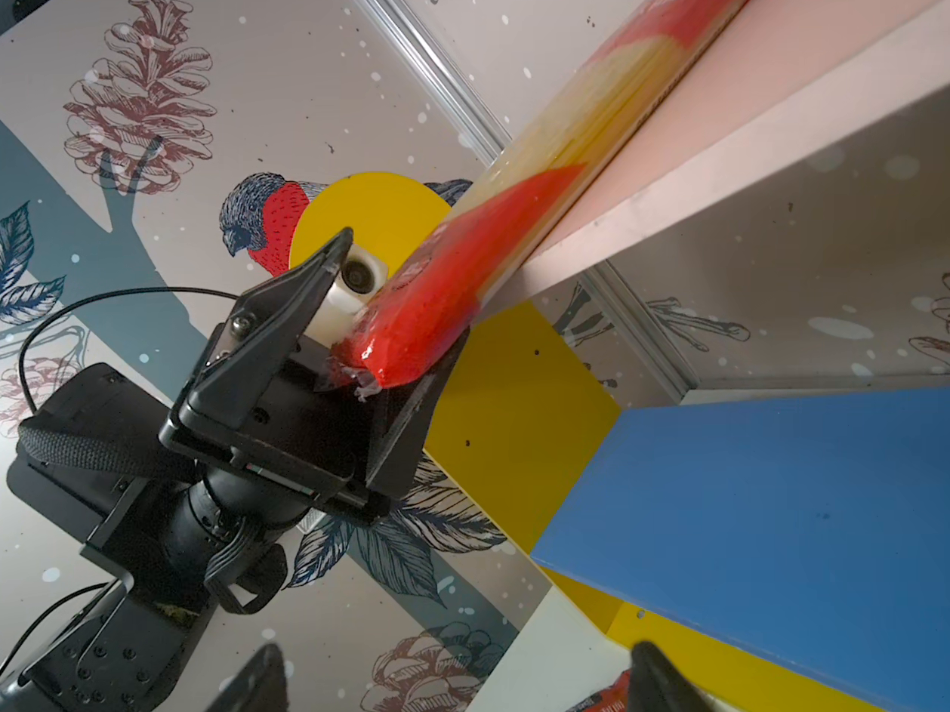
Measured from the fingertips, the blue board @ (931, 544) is 0.32 meters away.
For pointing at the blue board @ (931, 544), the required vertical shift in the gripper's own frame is down.
